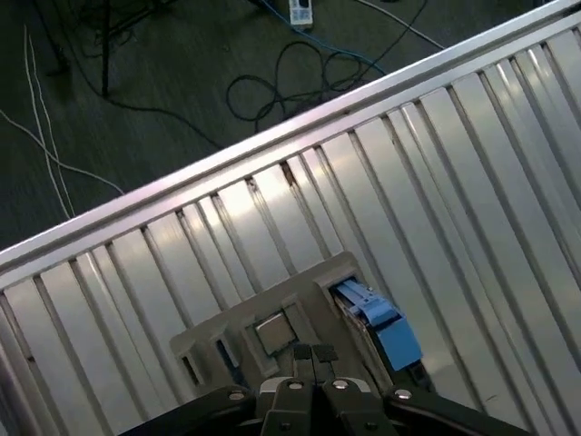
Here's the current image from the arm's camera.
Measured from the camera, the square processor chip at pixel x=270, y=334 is thirty-six centimetres away.
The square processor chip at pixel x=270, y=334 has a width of three centimetres.
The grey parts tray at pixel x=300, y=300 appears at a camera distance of thirty-seven centimetres.
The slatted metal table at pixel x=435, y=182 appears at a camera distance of thirty-nine centimetres.
